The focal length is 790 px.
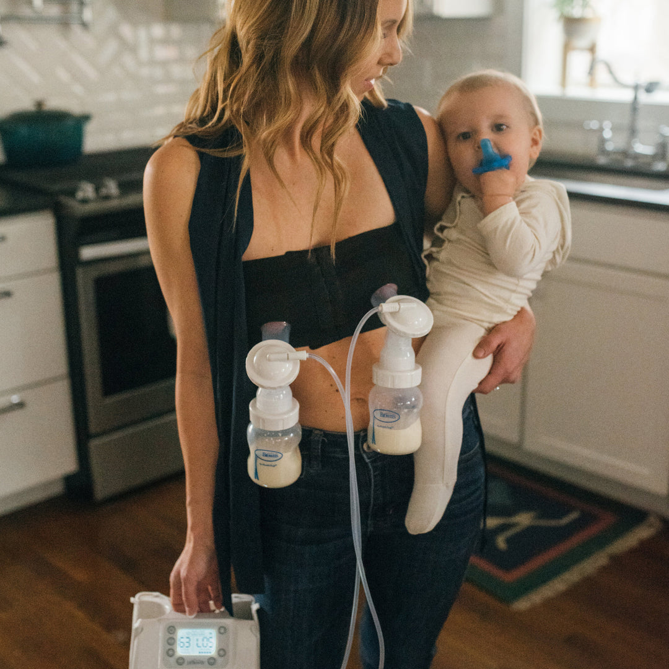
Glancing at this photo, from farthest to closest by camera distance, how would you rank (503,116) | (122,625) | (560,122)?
(560,122) > (122,625) > (503,116)

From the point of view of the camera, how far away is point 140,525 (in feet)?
8.44

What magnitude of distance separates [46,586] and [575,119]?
2.43m

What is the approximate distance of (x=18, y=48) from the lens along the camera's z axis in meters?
2.88

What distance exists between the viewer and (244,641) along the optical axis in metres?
1.12

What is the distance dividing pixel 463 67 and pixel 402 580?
2588mm

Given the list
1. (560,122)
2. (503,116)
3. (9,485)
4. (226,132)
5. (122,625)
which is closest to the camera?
(226,132)

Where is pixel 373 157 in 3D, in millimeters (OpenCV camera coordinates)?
(56, -251, 1123)

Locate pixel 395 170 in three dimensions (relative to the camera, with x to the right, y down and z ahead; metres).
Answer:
(0.09, -0.24, 1.13)

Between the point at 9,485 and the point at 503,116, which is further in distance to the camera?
the point at 9,485

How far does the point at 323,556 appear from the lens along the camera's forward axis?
1.07 m

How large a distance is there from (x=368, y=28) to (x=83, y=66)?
8.12ft

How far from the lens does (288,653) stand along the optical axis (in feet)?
3.60

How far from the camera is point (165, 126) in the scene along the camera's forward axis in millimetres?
3467

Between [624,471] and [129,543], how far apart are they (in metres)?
1.57

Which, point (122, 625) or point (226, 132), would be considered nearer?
point (226, 132)

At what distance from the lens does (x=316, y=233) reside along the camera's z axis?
1089mm

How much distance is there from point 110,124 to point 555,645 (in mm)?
2540

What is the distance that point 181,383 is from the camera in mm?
1068

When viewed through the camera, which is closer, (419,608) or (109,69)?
(419,608)

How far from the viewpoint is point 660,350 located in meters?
2.31

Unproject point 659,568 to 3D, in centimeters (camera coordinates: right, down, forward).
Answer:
(94, 68, 228)

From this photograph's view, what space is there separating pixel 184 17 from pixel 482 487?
2679mm
